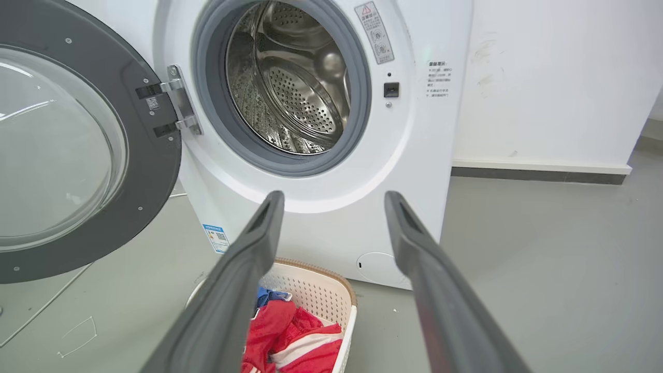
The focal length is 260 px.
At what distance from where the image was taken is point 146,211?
0.523m

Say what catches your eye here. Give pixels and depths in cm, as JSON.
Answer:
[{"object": "white wall", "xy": [544, 77], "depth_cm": 77.7}, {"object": "dark skirting strip", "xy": [539, 176], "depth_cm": 93.6}]

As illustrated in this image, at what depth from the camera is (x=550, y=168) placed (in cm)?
90.1

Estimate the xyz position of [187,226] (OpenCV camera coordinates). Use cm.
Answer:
(-53.2, 16.1, 97.0)

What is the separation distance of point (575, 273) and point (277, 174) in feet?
2.513

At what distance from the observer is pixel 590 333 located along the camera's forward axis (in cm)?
49.2

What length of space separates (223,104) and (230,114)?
2.6 cm

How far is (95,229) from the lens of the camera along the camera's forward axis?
18.52 inches

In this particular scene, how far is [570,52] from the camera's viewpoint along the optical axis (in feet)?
2.367

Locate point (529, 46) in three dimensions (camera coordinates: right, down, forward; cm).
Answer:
(60.8, -41.5, 75.0)

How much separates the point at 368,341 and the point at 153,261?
723mm

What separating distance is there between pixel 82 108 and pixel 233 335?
1.679ft

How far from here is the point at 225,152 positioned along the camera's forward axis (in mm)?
568

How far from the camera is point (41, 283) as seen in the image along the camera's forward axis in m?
0.800

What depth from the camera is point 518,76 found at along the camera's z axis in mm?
798

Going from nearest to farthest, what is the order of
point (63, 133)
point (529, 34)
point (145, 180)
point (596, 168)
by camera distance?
point (63, 133) → point (145, 180) → point (529, 34) → point (596, 168)

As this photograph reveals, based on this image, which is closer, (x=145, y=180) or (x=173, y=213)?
(x=145, y=180)

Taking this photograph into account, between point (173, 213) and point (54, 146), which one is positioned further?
point (173, 213)
